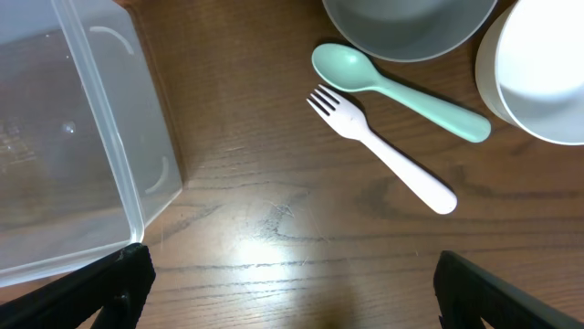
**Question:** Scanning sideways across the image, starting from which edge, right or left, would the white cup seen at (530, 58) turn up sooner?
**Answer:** right

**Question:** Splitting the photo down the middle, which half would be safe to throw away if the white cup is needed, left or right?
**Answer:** left

